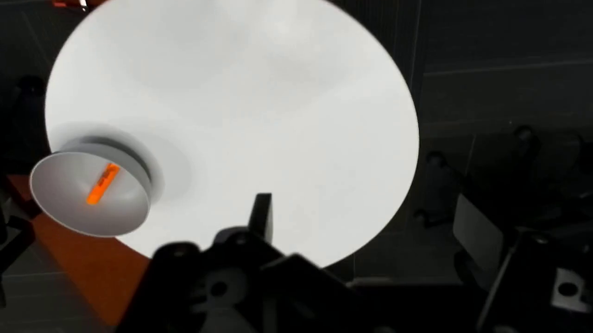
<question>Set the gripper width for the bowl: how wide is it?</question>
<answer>0.177 metres.</answer>
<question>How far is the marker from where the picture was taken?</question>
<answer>0.564 metres.</answer>
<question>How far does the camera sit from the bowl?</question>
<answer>0.549 metres.</answer>
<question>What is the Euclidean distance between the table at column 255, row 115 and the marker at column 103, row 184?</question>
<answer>0.282 metres.</answer>
